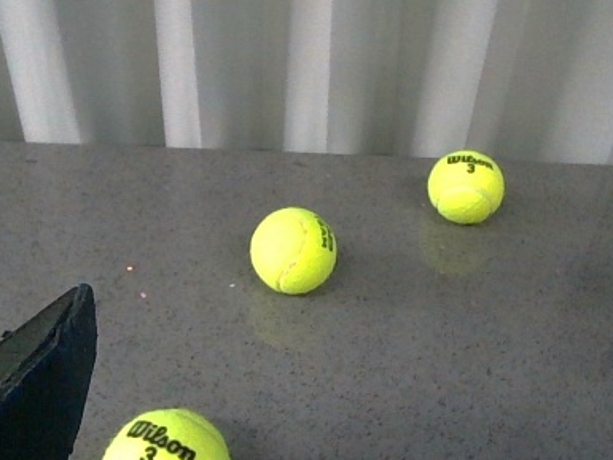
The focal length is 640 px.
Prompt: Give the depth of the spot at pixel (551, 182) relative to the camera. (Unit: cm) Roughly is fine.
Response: Maybe 69 cm.

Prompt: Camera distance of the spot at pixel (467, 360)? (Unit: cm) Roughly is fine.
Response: Roughly 47 cm.

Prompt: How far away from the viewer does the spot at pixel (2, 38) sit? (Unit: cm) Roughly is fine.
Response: 62 cm.

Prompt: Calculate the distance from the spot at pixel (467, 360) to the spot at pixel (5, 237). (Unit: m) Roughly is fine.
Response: About 0.40 m, straight-line.

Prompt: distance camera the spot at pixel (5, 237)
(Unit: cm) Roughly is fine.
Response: Depth: 55 cm.

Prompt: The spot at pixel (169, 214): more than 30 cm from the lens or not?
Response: Yes.

